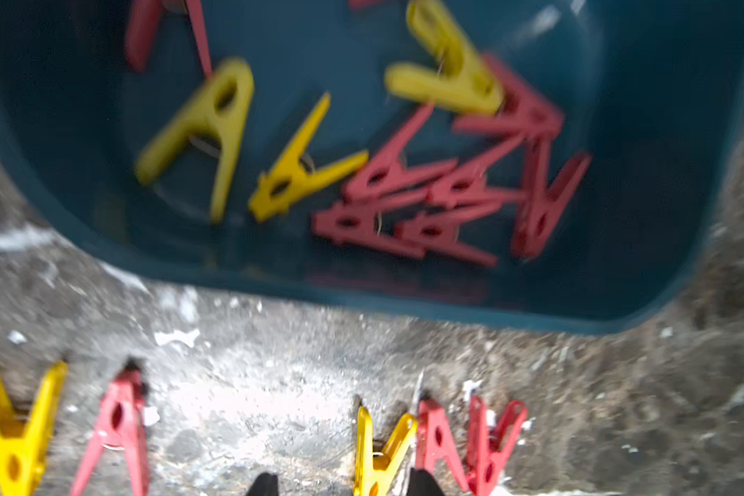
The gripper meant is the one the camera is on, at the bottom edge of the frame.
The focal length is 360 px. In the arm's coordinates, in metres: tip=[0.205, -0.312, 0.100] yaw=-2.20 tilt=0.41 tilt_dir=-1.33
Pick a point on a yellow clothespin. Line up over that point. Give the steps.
Yellow clothespin: at (16, 439)
Where the gripper would land: (290, 361)
Offset right in the image ≈ -0.111 m
Offset up in the image ≈ -0.016 m
Image right, in the arm's axes = (cos(yaw), sin(yaw)) = (cos(-2.20), sin(-2.20)) = (-0.589, -0.808)
Image up, in the arm's axes = (-sin(yaw), cos(yaw)) = (0.808, -0.589)
Move = offset right × image right + offset up × image up = -0.111 × (-0.589, -0.808) + (-0.016) × (0.808, -0.589) = (0.052, 0.099) m
Target = tip + move = (0.205, -0.312) + (0.052, 0.099) = (0.257, -0.213) m
Length of the move = √(0.052² + 0.099²) = 0.112 m
Already lined up (within 0.02 m)? 0.112 ≥ 0.02, so no
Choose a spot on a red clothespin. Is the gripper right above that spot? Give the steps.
Red clothespin: at (120, 419)
Where the gripper would land: (290, 361)
Offset right in the image ≈ -0.075 m
Offset up in the image ≈ -0.015 m
Image right, in the arm's axes = (cos(yaw), sin(yaw)) = (cos(-2.20), sin(-2.20)) = (-0.589, -0.808)
Image up, in the arm's axes = (-sin(yaw), cos(yaw)) = (0.808, -0.589)
Move = offset right × image right + offset up × image up = -0.075 × (-0.589, -0.808) + (-0.015) × (0.808, -0.589) = (0.032, 0.069) m
Target = tip + move = (0.205, -0.312) + (0.032, 0.069) = (0.237, -0.243) m
Length of the move = √(0.032² + 0.069²) = 0.076 m
Lined up (within 0.02 m)? 0.076 ≥ 0.02, so no
